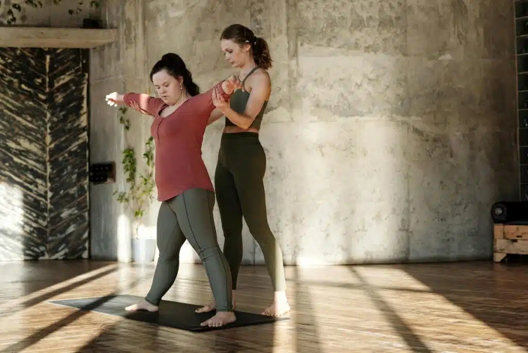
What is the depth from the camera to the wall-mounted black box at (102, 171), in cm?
925.8
